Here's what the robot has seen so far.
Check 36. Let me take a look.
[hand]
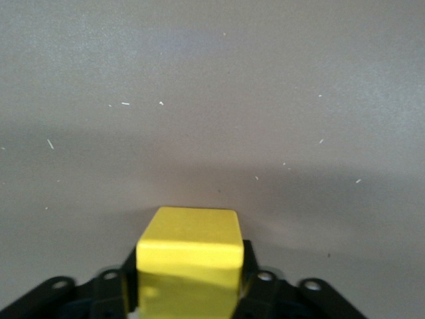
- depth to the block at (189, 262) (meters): 0.118
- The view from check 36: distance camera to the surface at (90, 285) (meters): 0.114
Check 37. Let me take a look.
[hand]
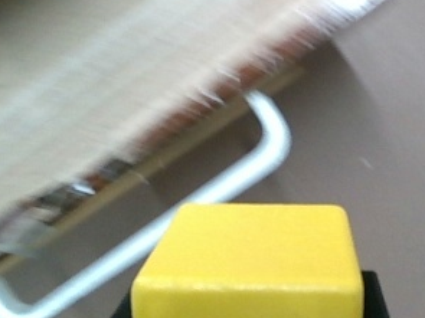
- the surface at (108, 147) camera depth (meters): 0.243
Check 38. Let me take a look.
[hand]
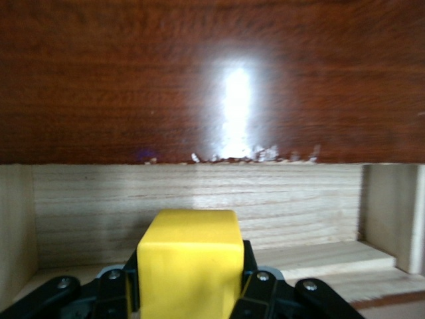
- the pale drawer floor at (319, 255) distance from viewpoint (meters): 0.234
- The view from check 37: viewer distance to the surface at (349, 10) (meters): 0.217
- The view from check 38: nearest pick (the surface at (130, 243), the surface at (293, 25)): surface at (293, 25)
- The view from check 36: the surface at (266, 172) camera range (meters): 0.161
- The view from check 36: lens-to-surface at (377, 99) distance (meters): 0.153
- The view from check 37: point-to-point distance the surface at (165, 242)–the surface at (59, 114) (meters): 0.184
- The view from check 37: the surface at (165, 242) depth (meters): 0.146
